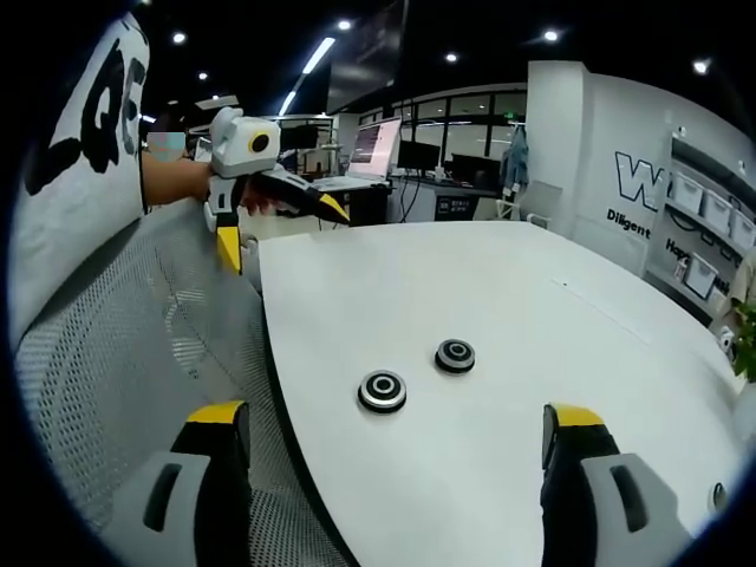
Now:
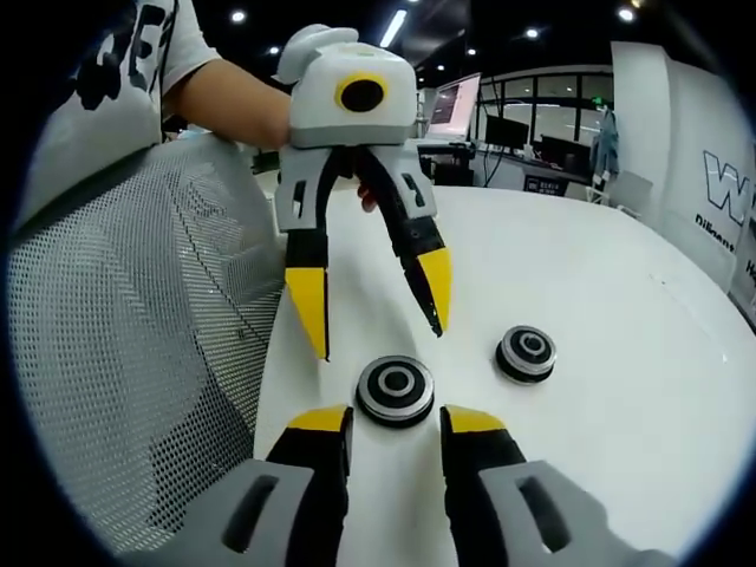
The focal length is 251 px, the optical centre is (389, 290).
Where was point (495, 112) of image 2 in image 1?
[408, 136]
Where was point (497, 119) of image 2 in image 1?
[410, 143]
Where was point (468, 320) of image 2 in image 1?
[410, 341]
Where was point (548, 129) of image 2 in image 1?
[459, 146]
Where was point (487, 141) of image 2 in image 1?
[399, 165]
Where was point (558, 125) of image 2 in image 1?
[468, 141]
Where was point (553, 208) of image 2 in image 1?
[464, 233]
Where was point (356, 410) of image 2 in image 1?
[357, 410]
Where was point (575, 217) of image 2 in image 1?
[485, 239]
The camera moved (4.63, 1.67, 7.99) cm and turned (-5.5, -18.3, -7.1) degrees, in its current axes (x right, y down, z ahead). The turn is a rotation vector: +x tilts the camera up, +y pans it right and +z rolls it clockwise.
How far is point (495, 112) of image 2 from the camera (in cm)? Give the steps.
Same point in image 1: (408, 136)
Lens distortion: too large to triangulate
Depth ≈ 327.9 cm
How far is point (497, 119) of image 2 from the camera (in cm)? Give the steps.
Same point in image 1: (410, 143)
Lens distortion: too large to triangulate
Depth ≈ 187.0 cm
